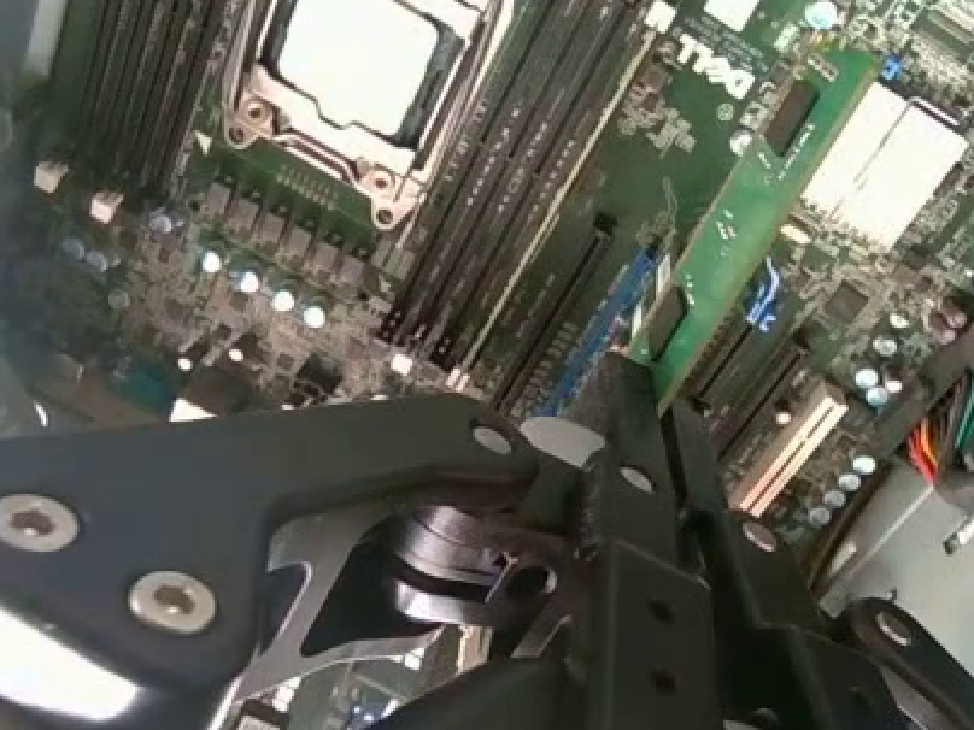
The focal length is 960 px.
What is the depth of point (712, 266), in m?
0.163
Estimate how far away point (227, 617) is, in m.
0.075
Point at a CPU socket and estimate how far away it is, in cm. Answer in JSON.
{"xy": [372, 34], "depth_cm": 29.6}
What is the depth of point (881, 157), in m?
0.297
